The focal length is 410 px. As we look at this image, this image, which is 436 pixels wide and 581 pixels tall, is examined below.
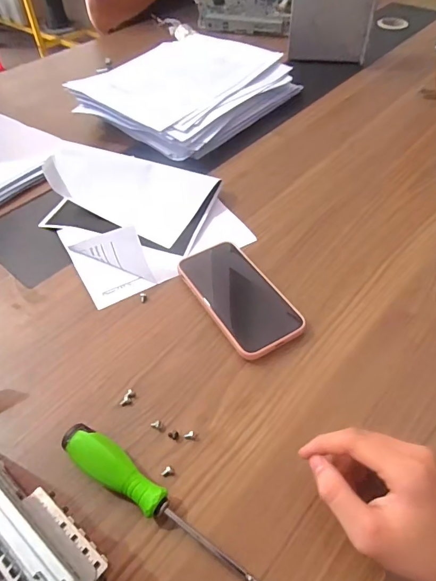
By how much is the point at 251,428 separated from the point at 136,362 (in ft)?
0.43

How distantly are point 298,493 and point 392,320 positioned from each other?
0.678 ft

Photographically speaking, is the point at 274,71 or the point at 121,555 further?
the point at 274,71

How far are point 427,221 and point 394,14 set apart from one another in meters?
0.84

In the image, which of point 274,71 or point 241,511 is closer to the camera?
point 241,511

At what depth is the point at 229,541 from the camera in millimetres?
306

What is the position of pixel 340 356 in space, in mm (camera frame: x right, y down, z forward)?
(120, 64, 406)

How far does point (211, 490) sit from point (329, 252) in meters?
0.30

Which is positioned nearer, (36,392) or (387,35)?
(36,392)

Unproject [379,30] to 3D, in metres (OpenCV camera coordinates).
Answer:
(0.410, -0.660, 1.049)

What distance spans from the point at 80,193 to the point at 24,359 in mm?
246

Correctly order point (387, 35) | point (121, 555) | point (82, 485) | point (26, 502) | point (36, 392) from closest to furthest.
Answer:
point (26, 502)
point (121, 555)
point (82, 485)
point (36, 392)
point (387, 35)

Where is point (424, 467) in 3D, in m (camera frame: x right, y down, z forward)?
(0.136, 0.117, 0.273)

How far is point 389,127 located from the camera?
70.0 cm

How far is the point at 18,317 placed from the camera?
450mm

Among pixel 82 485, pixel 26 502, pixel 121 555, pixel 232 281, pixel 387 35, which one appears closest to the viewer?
pixel 26 502

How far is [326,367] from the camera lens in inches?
15.72

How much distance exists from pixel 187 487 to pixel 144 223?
0.32m

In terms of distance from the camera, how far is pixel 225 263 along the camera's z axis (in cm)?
47.8

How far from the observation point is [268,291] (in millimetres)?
452

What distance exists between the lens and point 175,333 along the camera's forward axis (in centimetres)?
43.5

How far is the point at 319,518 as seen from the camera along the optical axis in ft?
1.03

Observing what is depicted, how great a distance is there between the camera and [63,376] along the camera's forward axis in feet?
1.31
